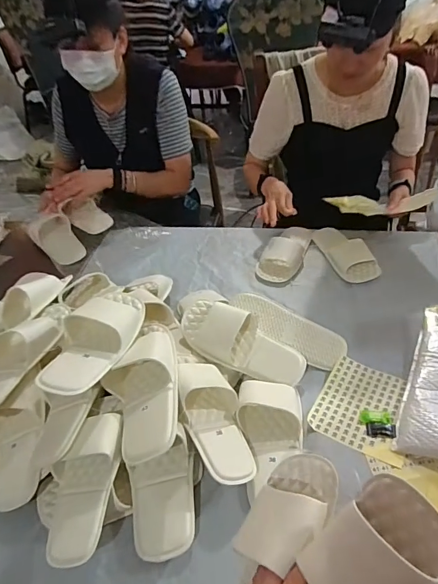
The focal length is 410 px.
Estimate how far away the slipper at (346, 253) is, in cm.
96.4
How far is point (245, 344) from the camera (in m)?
0.688
